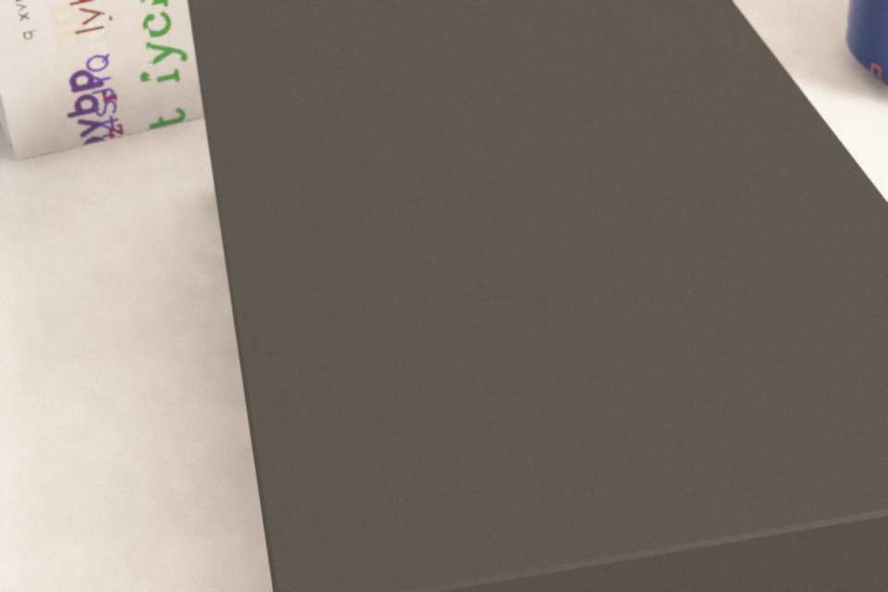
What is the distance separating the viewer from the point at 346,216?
37.1cm

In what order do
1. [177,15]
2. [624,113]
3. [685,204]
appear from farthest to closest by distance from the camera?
[177,15], [624,113], [685,204]

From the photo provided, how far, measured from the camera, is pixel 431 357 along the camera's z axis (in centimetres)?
32.8

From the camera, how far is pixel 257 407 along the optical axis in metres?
0.317

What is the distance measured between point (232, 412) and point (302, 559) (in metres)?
0.140

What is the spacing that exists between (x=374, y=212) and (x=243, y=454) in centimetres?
7.6

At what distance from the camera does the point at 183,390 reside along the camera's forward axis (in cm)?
42.8

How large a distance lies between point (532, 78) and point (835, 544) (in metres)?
0.172

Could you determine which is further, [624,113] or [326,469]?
[624,113]

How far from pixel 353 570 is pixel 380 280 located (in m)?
0.086

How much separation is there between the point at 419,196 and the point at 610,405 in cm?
8.6

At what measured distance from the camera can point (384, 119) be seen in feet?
1.332

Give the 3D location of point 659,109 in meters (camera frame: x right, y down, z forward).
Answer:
(0.054, -0.047, 0.405)

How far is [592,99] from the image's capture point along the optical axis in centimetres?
41.0

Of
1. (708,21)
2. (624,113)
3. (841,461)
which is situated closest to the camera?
(841,461)

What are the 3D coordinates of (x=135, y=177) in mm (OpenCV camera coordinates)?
(-98, -38, 515)

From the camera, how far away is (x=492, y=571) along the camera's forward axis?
27.9 centimetres

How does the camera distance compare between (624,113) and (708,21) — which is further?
(708,21)

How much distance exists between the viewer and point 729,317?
0.335 m

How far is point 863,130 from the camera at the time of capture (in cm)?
52.1

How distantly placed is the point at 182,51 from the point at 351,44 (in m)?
0.107

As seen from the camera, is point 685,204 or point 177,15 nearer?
point 685,204

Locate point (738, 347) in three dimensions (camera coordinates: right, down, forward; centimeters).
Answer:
(5.9, 1.0, 32.7)
